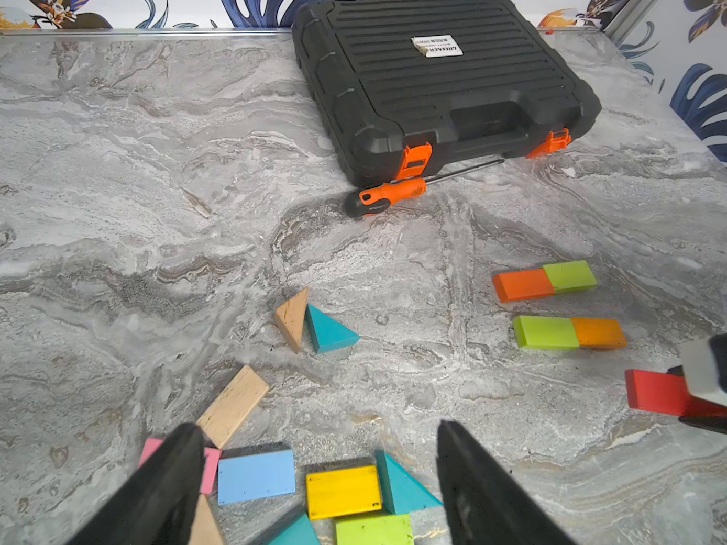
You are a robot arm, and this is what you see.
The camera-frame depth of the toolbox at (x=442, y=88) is 44.3 centimeters.
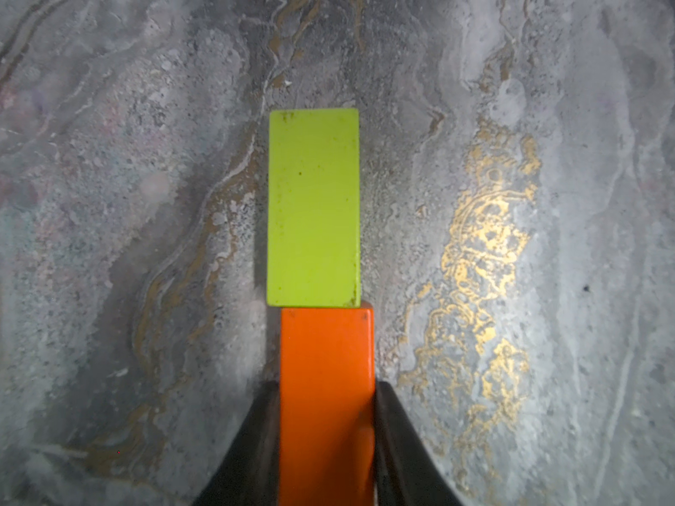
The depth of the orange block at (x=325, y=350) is 8.3 centimeters.
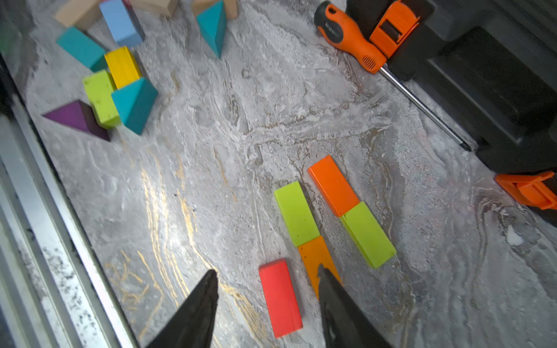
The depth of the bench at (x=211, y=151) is 23.3 centimeters.
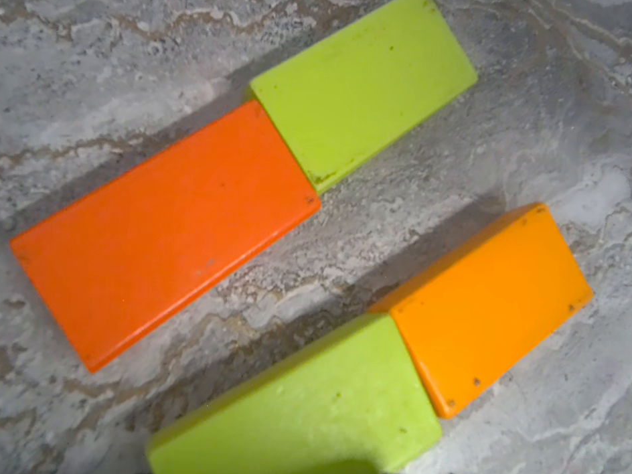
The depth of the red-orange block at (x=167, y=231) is 9.0 centimeters.
